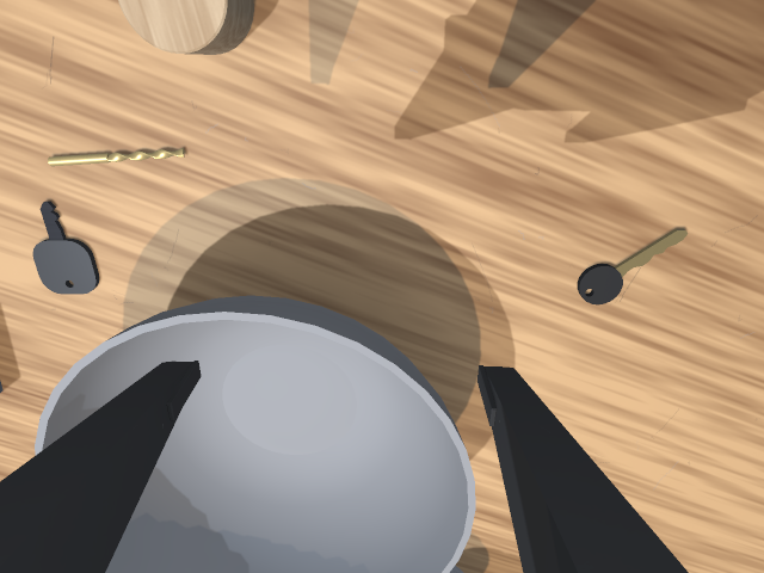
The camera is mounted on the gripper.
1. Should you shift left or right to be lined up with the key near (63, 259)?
Left
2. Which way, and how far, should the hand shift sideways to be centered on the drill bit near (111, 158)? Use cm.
Left by 10.8 centimetres
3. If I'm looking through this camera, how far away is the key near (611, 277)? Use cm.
22.9 centimetres
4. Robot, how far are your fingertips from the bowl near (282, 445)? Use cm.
18.7 centimetres
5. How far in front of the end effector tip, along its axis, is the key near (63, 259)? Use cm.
12.5 centimetres
